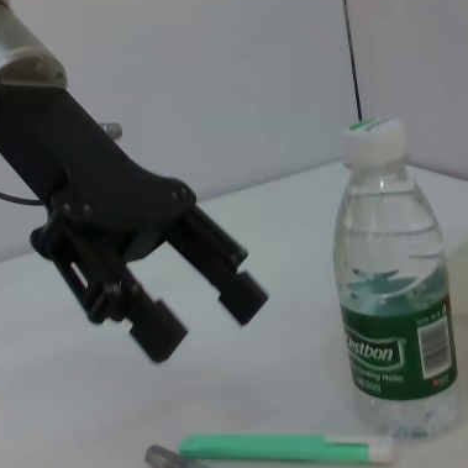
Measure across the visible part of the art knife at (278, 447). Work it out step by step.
Physical size ≈ 12.3 cm
Opposite edges: (179, 446), (392, 450)
Size in pixels = √((392 − 179)² + (450 − 446)²) = 213 px
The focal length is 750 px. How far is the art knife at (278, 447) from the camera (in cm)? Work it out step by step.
Depth = focal length × physical size ÷ size in pixels = 750 × 12.3 ÷ 213 = 43.3 cm
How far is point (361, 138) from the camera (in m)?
0.371
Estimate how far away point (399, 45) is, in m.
0.859
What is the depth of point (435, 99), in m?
0.830
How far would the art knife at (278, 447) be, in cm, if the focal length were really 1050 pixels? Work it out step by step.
Depth = focal length × physical size ÷ size in pixels = 1050 × 12.3 ÷ 213 = 60.6 cm
